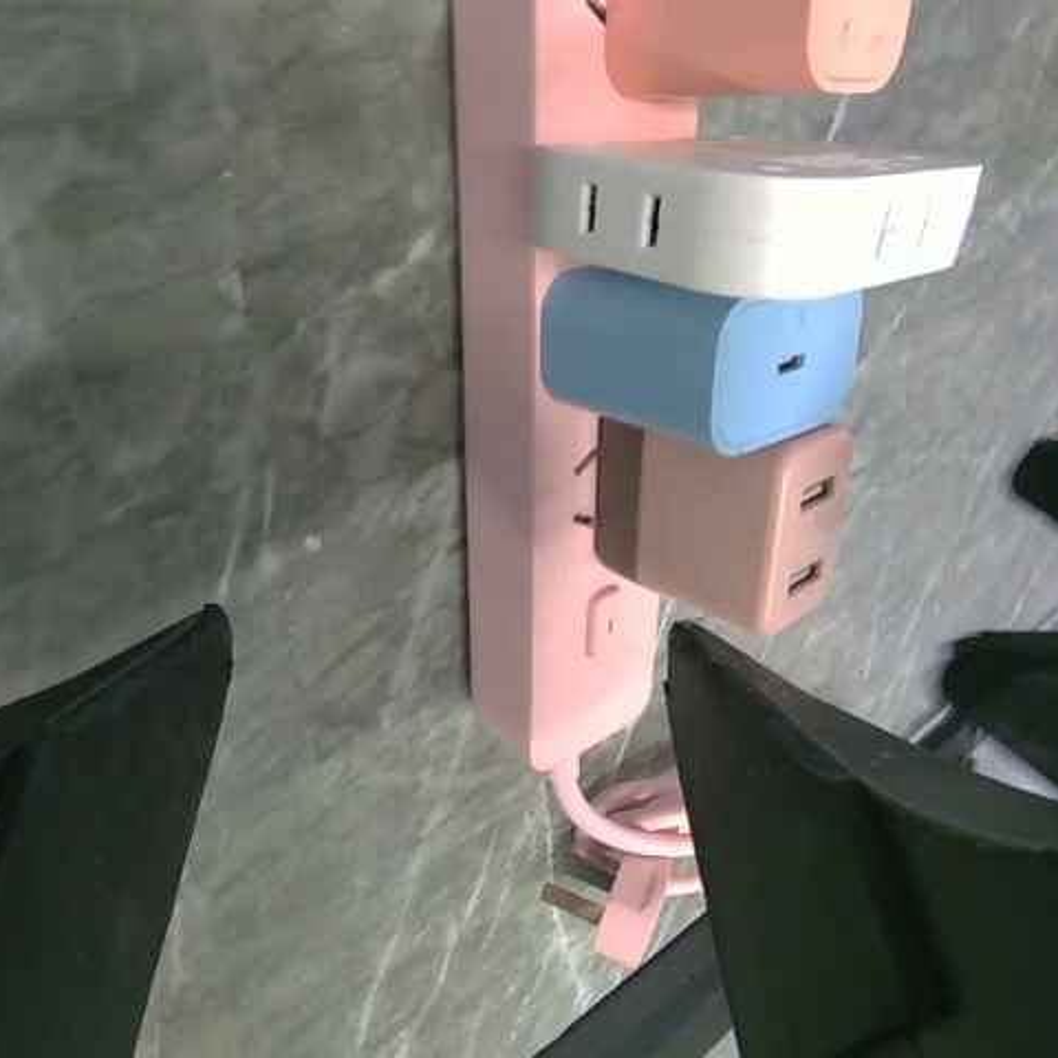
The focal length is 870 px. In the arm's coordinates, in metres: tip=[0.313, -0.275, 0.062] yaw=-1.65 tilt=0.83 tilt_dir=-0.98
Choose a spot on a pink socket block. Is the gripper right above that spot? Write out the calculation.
Pink socket block: pixel (666, 45)
Spot straight below the gripper: (298, 545)
Error right in the image: about 0.048 m
Error up in the image: about 0.094 m
Image right, in the arm's axes = (cos(yaw), sin(yaw)) = (cos(-1.65), sin(-1.65)) = (-0.079, -0.997)
Image up, in the arm's axes = (-sin(yaw), cos(yaw)) = (0.997, -0.079)
Move = error right * image right + error up * image up = 0.048 * (-0.079, -0.997) + 0.094 * (0.997, -0.079) = (0.090, -0.055) m
New position = tip + move = (0.313, -0.275) + (0.090, -0.055) = (0.403, -0.330) m
Length of the move = sqrt(0.090^2 + (-0.055)^2) = 0.105 m
Lined up (within 0.02 m)? 0.105 >= 0.02, so no
